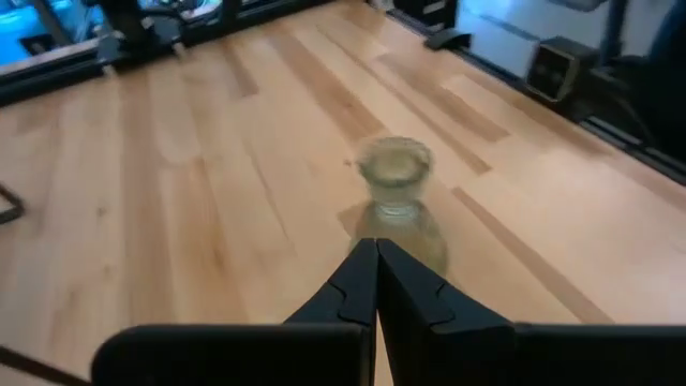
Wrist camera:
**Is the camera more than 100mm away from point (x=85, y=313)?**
yes

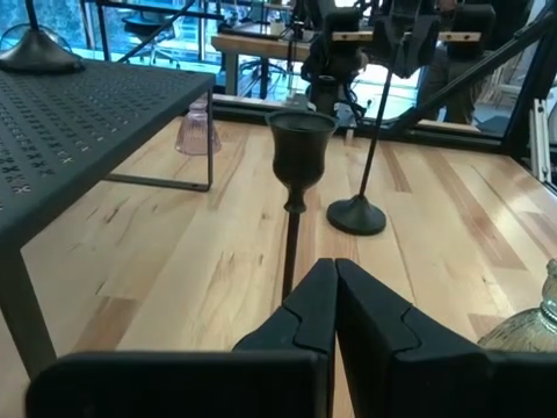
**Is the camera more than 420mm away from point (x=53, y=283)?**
no

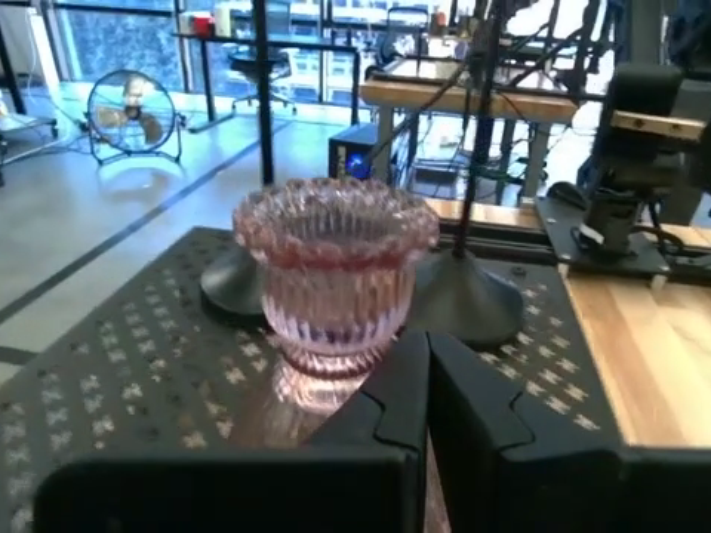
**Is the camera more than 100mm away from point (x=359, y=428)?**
no

